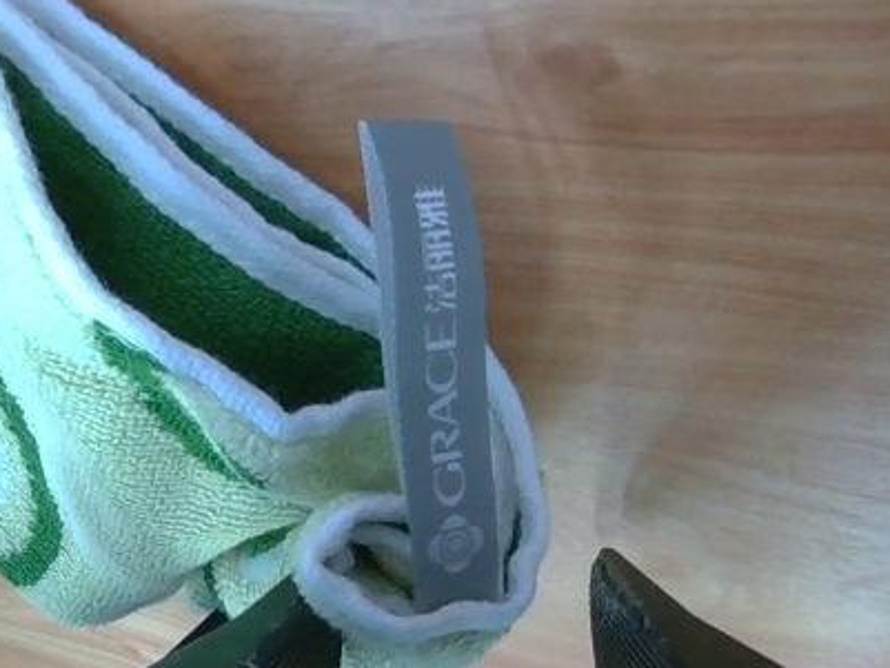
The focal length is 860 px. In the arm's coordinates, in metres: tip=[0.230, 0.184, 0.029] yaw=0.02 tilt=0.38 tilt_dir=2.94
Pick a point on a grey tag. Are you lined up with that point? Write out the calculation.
Grey tag: pixel (418, 183)
Spot straight below the gripper: (499, 505)
Gap right in the image ~ 0.000 m
Gap up in the image ~ 0.076 m
Image right, in the arm's axes = (cos(yaw), sin(yaw)) = (cos(0.02), sin(0.02)) = (1.000, 0.020)
Image up, in the arm's axes = (-sin(yaw), cos(yaw)) = (-0.020, 1.000)
Move = gap right * image right + gap up * image up = 0.000 * (1.000, 0.020) + 0.076 * (-0.020, 1.000) = (-0.002, 0.076) m
Target = tip + move = (0.230, 0.184) + (-0.002, 0.076) = (0.228, 0.260) m
Distance to move = sqrt((-0.002)**2 + 0.076**2) = 0.076 m
Lined up (within 0.02 m)? 0.076 >= 0.02, so no
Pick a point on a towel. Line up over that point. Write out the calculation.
Towel: pixel (87, 320)
Spot straight below the gripper: (499, 505)
Gap right in the image ~ -0.047 m
Gap up in the image ~ 0.052 m
Image right, in the arm's axes = (cos(yaw), sin(yaw)) = (cos(0.02), sin(0.02)) = (1.000, 0.020)
Image up, in the arm's axes = (-sin(yaw), cos(yaw)) = (-0.020, 1.000)
Move = gap right * image right + gap up * image up = -0.047 * (1.000, 0.020) + 0.052 * (-0.020, 1.000) = (-0.048, 0.051) m
Target = tip + move = (0.230, 0.184) + (-0.048, 0.051) = (0.182, 0.235) m
Distance to move = sqrt((-0.048)**2 + 0.051**2) = 0.070 m
Lined up before the move (within 0.02 m)? 0.070 >= 0.02, so no
